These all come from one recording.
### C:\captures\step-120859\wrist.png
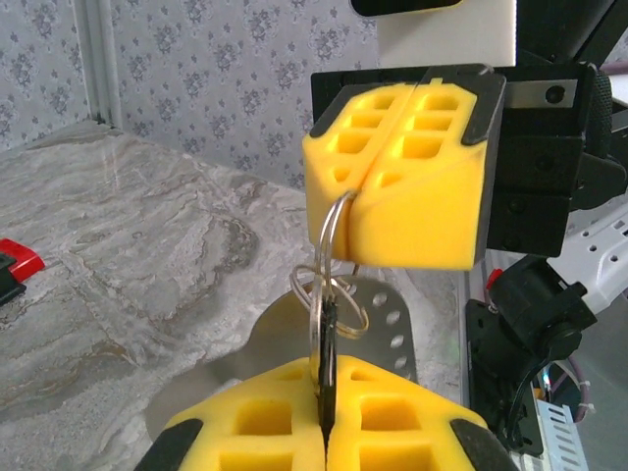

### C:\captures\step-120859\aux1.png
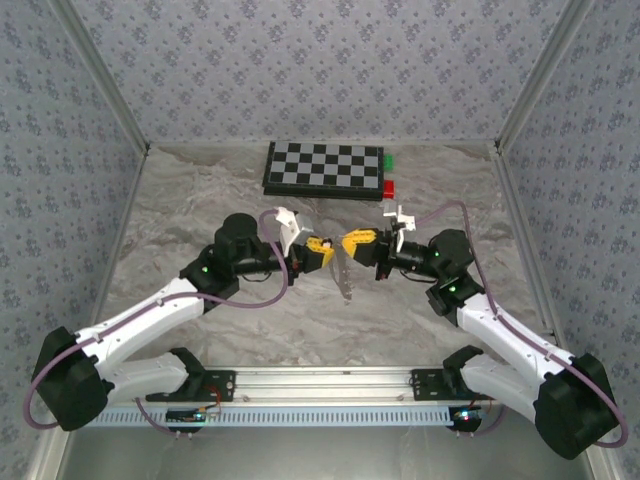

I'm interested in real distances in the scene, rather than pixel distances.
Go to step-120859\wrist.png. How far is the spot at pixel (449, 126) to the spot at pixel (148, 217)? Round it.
roughly 20 inches

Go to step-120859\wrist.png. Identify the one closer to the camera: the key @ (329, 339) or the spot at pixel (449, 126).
the key @ (329, 339)

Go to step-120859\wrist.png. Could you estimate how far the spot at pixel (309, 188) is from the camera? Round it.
roughly 4 inches

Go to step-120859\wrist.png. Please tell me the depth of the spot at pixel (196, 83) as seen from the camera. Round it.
roughly 28 inches

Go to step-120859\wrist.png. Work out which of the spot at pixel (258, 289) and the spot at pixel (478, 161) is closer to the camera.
the spot at pixel (478, 161)

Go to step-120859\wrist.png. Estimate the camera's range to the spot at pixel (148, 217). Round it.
roughly 21 inches

